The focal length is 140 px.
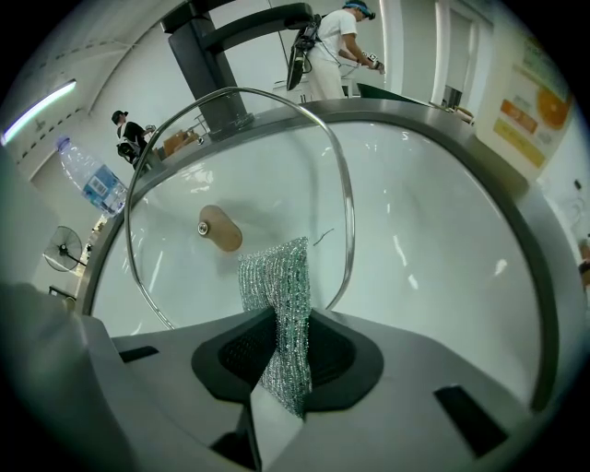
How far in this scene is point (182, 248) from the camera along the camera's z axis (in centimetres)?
19.4

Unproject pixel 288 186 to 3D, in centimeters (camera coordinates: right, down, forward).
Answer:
(-0.4, -6.6, 16.7)

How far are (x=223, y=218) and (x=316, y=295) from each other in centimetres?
15.6

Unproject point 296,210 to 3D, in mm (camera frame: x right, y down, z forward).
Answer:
(6, -39, 184)

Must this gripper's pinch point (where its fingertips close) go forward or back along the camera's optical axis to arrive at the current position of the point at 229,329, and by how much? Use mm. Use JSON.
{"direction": "back", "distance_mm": 42}

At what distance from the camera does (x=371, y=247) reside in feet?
0.563

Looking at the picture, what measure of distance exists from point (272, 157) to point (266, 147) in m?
0.012

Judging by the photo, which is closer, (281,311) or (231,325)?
(231,325)

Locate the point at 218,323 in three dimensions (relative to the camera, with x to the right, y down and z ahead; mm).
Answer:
(-44, 50, 71)

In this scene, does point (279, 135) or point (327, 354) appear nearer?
point (327, 354)

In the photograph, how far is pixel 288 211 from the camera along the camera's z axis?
0.607 ft

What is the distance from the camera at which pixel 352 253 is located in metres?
0.178

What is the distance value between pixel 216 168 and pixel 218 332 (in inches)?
6.84

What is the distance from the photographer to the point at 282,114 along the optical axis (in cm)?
12.8

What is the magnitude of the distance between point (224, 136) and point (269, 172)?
0.227 ft

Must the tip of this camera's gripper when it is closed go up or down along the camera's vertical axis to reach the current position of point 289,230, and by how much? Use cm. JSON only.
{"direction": "up", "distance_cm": 6.6}

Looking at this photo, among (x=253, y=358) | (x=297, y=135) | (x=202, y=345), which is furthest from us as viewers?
(x=297, y=135)

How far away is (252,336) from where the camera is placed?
0.070m

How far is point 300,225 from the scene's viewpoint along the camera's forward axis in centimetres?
19.2

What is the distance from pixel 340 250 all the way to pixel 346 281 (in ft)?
0.142

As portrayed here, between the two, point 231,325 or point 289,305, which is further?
point 289,305

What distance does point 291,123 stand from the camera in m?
0.121

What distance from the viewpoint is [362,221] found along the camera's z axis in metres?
0.173

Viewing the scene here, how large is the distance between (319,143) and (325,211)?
3.32 inches

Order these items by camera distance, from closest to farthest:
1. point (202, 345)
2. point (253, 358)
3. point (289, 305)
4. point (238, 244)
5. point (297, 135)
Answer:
point (202, 345)
point (253, 358)
point (289, 305)
point (297, 135)
point (238, 244)

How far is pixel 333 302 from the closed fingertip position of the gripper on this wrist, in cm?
10.0

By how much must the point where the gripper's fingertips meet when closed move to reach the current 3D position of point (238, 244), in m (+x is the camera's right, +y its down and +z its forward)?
(-0.057, -0.047, 0.054)
